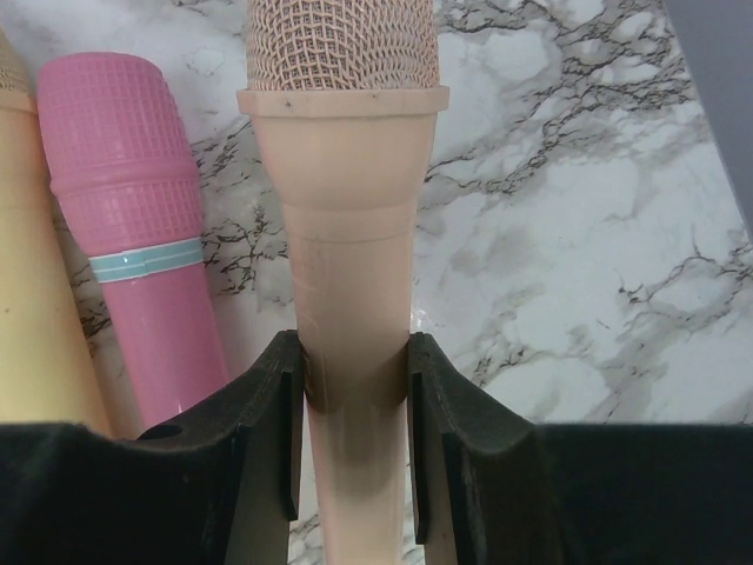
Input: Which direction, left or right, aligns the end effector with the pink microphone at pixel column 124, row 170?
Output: left
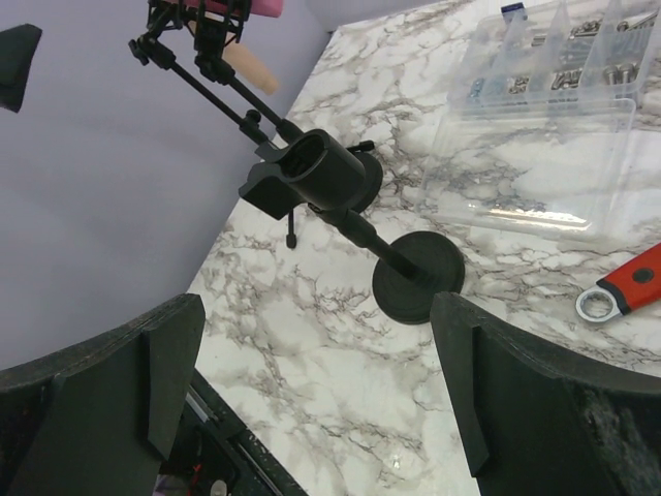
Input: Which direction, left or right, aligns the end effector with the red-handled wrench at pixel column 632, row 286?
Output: right
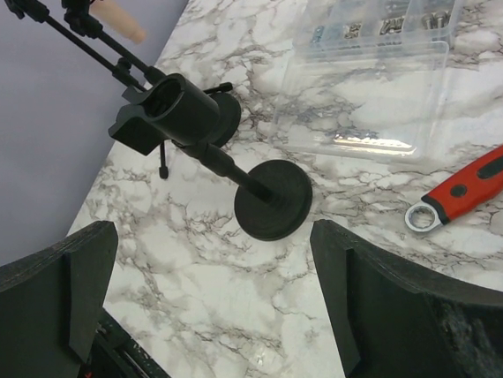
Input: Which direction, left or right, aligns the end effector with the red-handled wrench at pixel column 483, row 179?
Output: right
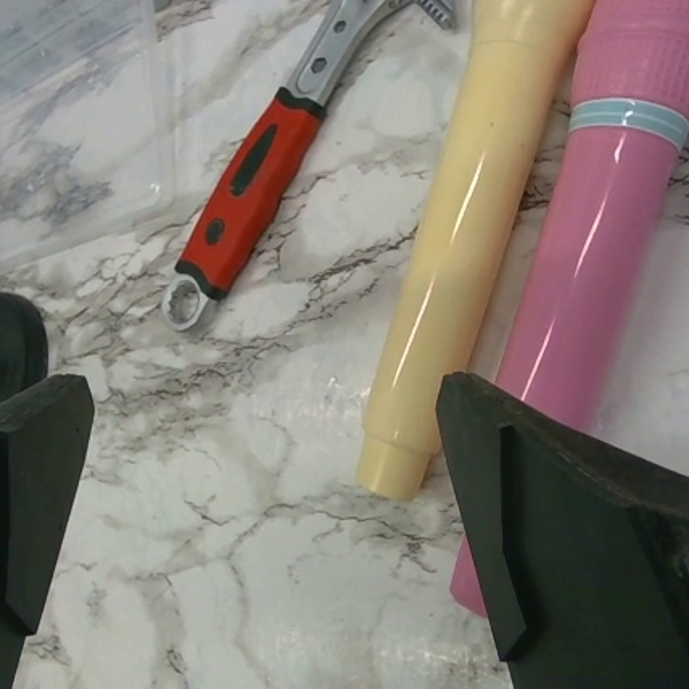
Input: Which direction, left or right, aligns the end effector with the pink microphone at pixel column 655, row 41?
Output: right
